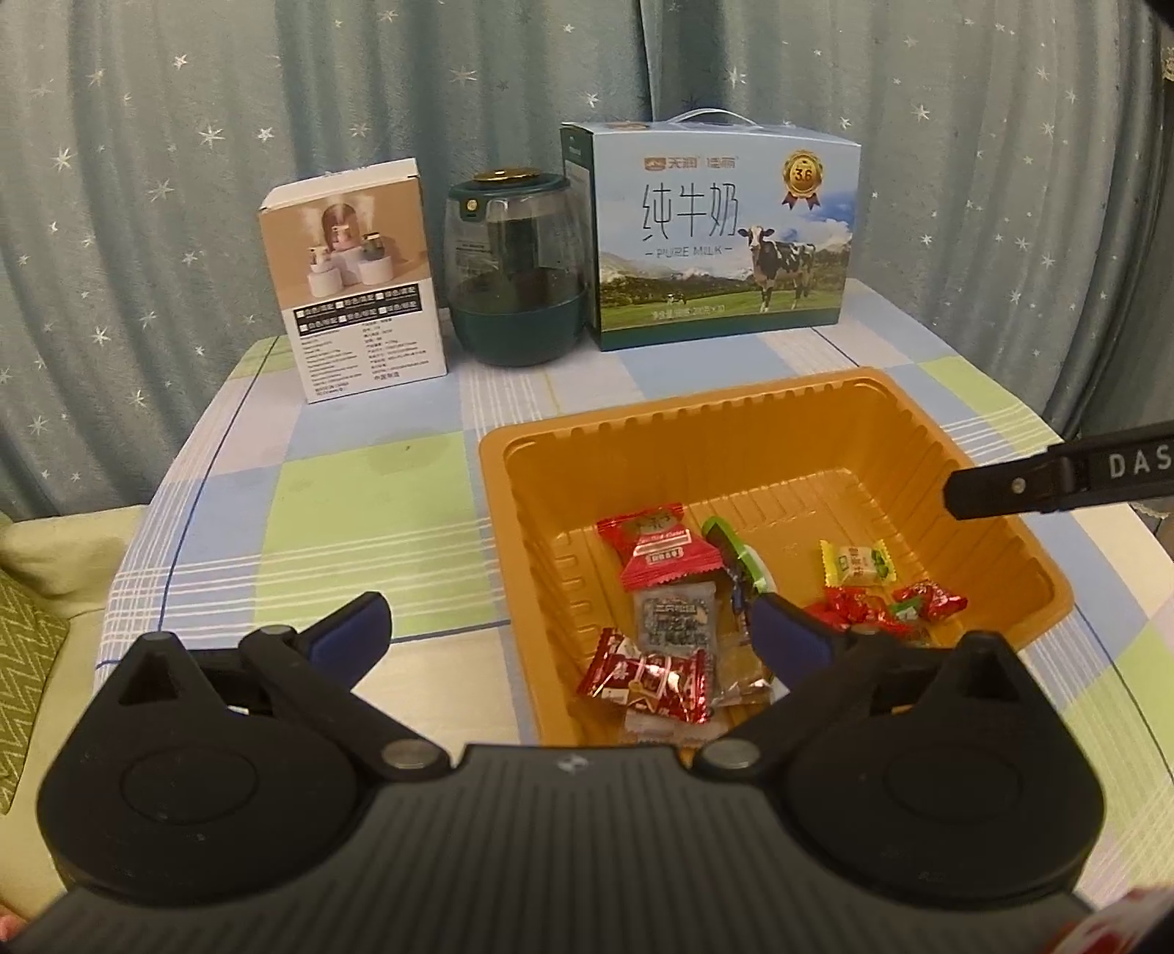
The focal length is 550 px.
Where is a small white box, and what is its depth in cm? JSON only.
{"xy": [356, 279], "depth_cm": 40.9}
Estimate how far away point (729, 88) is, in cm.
51.8
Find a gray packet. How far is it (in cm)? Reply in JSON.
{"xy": [676, 624], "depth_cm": 25.2}
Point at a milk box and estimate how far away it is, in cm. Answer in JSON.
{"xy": [712, 235], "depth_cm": 45.4}
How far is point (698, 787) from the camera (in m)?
0.054
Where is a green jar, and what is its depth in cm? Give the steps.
Position in the image: (518, 272)
Endpoints: (446, 271), (580, 265)
Span in the image = √((580 - 446)² + (271 - 265)²) = 134 px
True span ≈ 11.5 cm
Distance from the camera = focal length × true span / span in the image = 550 × 11.5 / 134 = 47.2 cm
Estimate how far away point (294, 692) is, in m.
0.070
